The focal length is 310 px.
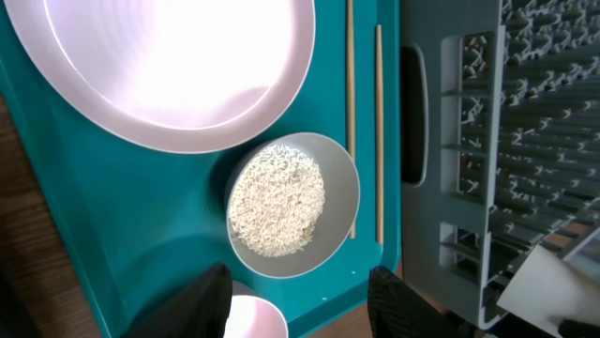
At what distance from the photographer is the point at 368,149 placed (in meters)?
0.327

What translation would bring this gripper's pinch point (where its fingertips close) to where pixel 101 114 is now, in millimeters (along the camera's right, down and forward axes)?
(-126, -69, 96)

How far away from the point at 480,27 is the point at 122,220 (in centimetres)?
31.3

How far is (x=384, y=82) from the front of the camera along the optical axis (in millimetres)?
310

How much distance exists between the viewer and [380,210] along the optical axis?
1.155 feet

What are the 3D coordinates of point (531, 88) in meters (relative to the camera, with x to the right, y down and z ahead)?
(0.325, -0.115, 0.428)

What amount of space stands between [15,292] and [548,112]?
61.7 centimetres

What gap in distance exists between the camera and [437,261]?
1.181 feet

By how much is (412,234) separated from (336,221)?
0.148 m

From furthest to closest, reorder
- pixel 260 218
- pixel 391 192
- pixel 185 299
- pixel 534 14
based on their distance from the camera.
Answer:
pixel 534 14
pixel 391 192
pixel 260 218
pixel 185 299

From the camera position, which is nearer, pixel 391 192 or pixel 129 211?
pixel 129 211

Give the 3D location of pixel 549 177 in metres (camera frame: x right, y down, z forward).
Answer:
(0.379, 0.012, 0.460)

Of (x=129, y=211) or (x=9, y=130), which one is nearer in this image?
(x=9, y=130)

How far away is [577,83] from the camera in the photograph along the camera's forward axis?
1.530 ft

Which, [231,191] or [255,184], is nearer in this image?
[231,191]

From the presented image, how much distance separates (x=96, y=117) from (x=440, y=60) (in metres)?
0.280

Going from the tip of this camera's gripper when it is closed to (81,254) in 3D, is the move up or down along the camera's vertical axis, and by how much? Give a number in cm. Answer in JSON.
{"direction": "down", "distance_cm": 2.4}

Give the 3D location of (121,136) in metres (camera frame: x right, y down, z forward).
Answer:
(-0.115, -0.021, 0.193)

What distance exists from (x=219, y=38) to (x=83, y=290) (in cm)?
20.3

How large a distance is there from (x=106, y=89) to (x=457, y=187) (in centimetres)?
31.8

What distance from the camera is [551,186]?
0.463m

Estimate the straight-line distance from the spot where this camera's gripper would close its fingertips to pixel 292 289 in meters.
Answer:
0.241

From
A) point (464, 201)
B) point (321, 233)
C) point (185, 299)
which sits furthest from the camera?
point (464, 201)

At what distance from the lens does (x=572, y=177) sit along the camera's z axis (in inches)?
18.06

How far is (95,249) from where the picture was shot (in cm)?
21.5

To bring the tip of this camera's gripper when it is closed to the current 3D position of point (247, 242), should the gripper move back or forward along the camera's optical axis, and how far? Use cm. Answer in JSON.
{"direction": "forward", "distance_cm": 15.8}

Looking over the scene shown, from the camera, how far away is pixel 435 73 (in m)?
0.287
